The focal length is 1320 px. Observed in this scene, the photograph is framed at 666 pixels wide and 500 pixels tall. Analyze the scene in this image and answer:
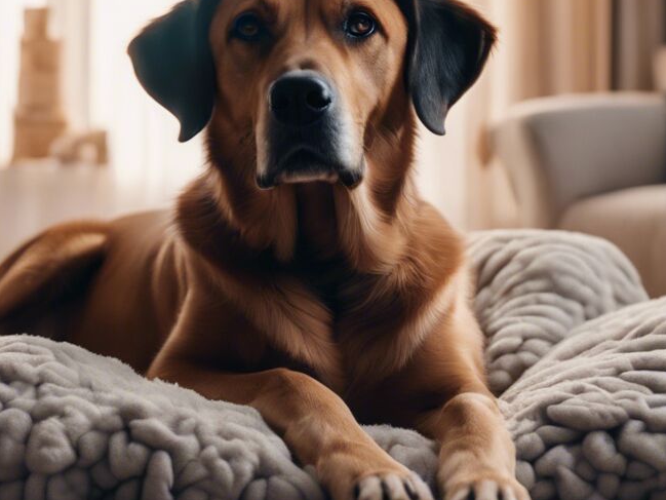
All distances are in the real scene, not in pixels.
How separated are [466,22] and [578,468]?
75 cm

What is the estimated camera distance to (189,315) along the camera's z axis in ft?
5.51

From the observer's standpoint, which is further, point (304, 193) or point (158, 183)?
point (158, 183)

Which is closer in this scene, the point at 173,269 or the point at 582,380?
the point at 582,380

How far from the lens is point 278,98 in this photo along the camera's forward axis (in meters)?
1.53

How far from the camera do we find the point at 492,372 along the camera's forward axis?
191 centimetres

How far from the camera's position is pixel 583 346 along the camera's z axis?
5.73 ft

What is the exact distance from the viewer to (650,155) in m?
3.62

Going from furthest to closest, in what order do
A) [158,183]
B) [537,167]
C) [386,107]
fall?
[158,183] → [537,167] → [386,107]

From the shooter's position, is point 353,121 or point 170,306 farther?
point 170,306

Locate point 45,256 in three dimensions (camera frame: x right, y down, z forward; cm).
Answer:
(-50, 1, 228)

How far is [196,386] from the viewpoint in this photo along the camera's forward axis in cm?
158

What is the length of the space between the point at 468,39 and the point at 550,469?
0.74 metres

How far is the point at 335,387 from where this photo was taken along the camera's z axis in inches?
63.8

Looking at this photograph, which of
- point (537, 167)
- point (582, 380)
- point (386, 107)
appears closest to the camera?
point (582, 380)

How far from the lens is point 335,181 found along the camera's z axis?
64.1 inches

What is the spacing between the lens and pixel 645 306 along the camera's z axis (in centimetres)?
183

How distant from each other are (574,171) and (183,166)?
127 cm

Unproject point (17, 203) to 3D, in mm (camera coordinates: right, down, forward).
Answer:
(-857, -126, 3591)

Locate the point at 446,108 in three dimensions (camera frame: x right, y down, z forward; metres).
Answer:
(0.16, -0.19, 1.80)

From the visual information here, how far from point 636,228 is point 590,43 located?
165 centimetres

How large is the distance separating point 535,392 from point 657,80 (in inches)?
127

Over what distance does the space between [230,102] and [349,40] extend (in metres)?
0.18
